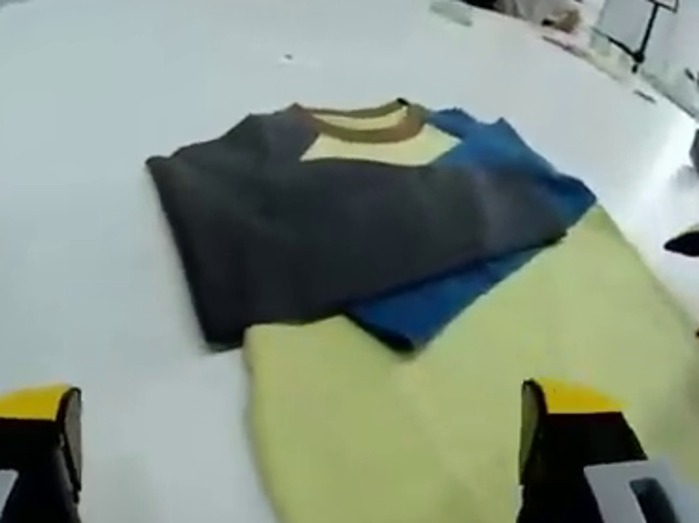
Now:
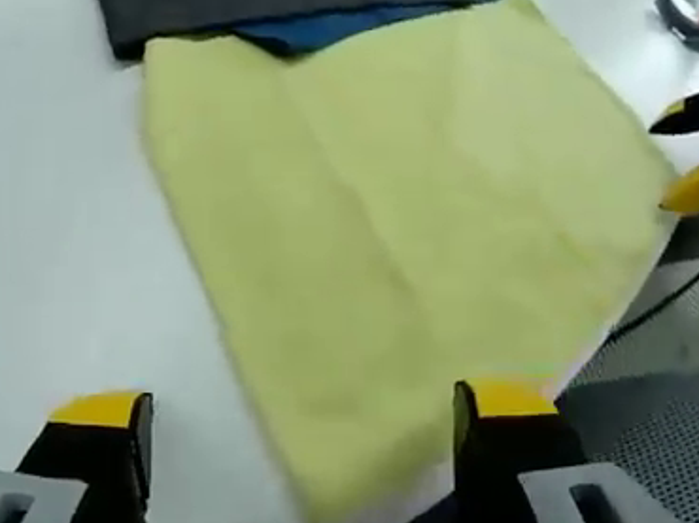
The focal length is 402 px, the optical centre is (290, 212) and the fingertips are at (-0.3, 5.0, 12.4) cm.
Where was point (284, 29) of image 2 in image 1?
[397, 307]
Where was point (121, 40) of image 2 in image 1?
[216, 324]
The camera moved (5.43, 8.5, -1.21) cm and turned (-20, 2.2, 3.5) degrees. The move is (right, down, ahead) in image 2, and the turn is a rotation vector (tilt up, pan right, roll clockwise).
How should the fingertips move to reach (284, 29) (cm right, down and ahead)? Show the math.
In image 1: (397, 307)
Lens distortion: too large to triangulate
Depth ≈ 22.4 cm
Right of the camera ≈ -0.4 cm
Down from the camera ≈ -11.0 cm
From the fingertips = (right, down, depth) − fingertips = (-0.4, -11.0, 22.4) − (-0.3, 5.0, 12.4) = (-0.1, -16.0, 10.0) cm
Between the fingers? no
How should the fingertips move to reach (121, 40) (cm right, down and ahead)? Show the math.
In image 1: (216, 324)
Lens distortion: too large to triangulate
Depth ≈ 20.2 cm
Right of the camera ≈ -9.7 cm
Down from the camera ≈ -9.9 cm
From the fingertips = (right, down, depth) − fingertips = (-9.7, -9.9, 20.2) − (-0.3, 5.0, 12.4) = (-9.4, -14.9, 7.8) cm
Between the fingers? no
